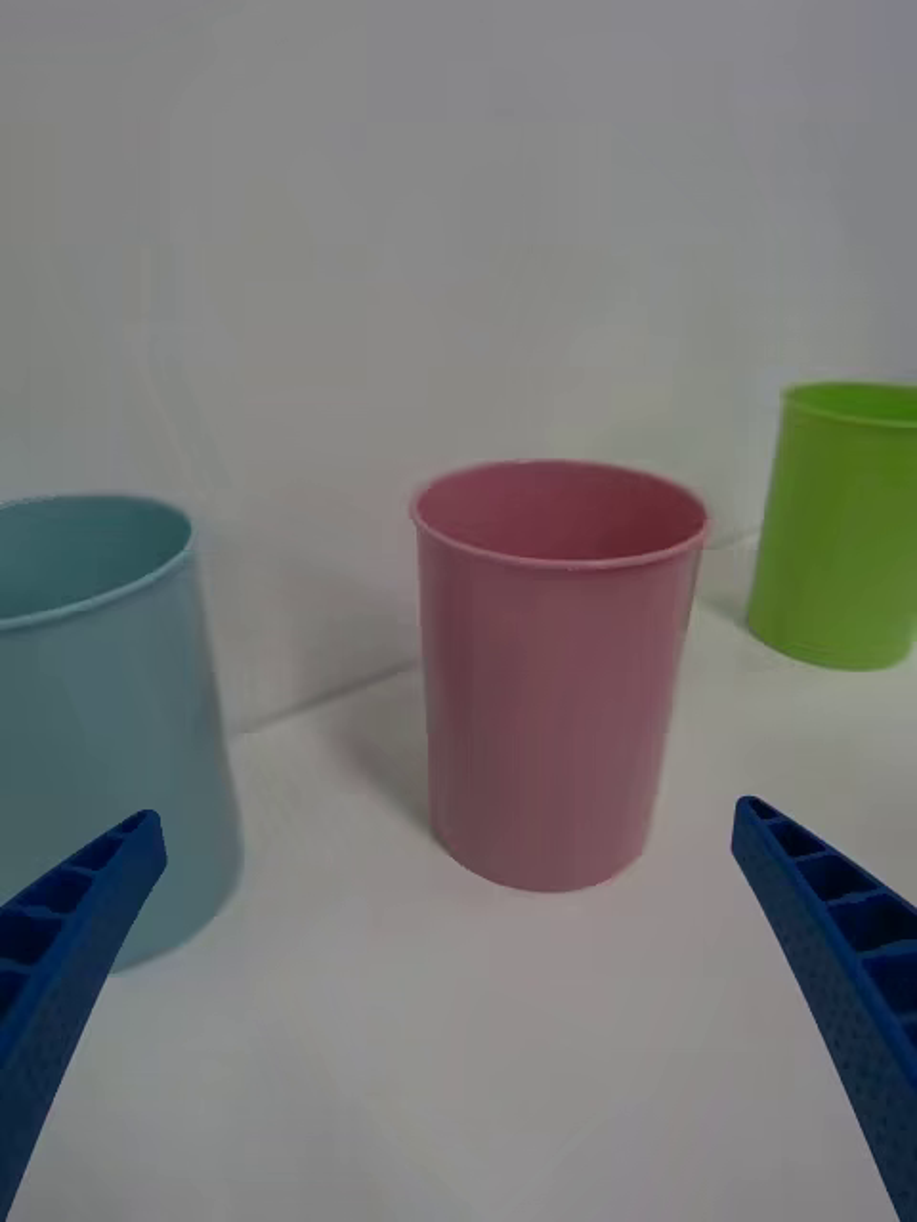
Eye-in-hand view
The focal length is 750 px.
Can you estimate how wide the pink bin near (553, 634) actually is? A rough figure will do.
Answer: 6 inches
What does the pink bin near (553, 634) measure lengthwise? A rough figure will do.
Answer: 10 inches
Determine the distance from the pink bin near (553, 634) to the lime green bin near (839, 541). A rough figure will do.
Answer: 15 inches
